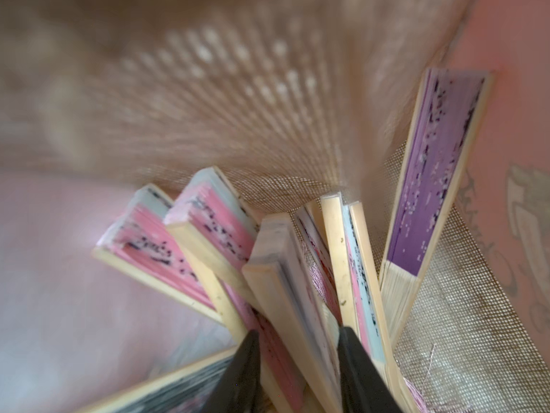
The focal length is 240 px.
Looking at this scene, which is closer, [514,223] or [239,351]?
[239,351]

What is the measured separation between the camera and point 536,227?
103 millimetres

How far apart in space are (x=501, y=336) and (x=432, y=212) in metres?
0.123

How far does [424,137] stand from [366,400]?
4.17 inches

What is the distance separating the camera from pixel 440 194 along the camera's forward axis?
11.5 centimetres

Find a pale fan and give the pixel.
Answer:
(282, 293)

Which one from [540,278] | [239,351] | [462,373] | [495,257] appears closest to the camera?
[239,351]

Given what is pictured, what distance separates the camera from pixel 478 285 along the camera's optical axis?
167mm

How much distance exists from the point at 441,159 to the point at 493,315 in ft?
0.440

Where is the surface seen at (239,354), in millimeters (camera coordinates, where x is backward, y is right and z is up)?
(-82, -12, -46)

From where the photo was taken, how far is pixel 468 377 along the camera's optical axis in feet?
0.560

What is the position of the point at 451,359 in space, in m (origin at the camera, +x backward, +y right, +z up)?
(-0.176, 0.137, -0.111)

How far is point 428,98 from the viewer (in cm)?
10.5

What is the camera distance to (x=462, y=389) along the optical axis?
0.563 ft

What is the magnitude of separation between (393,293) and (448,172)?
0.271ft

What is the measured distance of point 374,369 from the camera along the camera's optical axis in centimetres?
7.2

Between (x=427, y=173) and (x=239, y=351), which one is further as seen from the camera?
(x=427, y=173)

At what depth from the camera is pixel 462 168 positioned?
104 millimetres
